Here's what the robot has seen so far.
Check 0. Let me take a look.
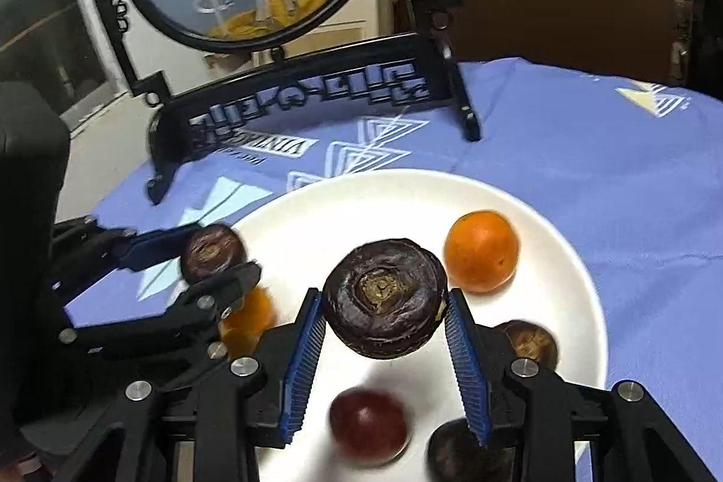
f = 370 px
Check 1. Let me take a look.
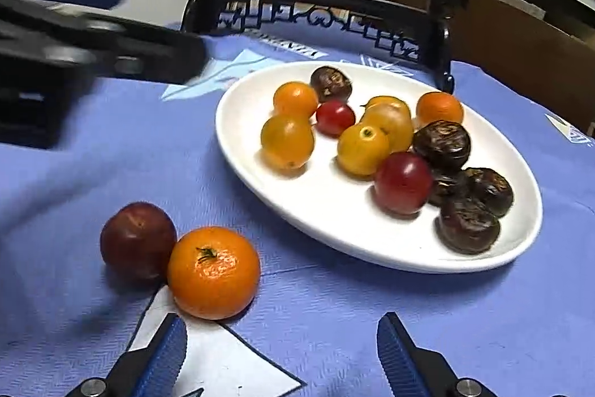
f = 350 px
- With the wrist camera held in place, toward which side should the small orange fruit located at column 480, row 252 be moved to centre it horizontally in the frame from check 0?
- Left.
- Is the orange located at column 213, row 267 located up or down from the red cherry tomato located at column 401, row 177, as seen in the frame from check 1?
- Down.
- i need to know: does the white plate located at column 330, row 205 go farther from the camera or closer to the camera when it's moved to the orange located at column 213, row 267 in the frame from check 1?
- Closer.
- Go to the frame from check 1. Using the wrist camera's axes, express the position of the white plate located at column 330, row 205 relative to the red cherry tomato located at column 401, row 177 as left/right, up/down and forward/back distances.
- Left by 42 mm, down by 16 mm, forward by 19 mm.
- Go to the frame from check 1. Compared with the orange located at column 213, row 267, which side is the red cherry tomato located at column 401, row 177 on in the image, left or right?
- Right.
